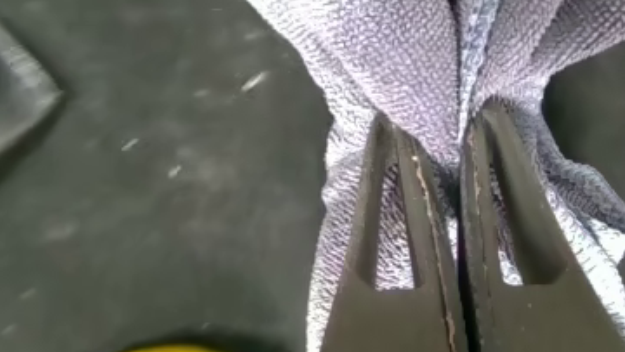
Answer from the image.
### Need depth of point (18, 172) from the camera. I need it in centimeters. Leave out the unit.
16.0

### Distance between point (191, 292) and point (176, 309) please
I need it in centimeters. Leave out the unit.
0.8

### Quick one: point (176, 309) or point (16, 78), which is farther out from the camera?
point (176, 309)

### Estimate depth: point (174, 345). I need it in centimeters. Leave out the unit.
19.1

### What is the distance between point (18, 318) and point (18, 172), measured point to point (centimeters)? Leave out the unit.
5.1

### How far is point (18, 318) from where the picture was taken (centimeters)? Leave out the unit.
18.4

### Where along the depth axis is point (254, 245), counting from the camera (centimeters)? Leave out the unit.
17.2

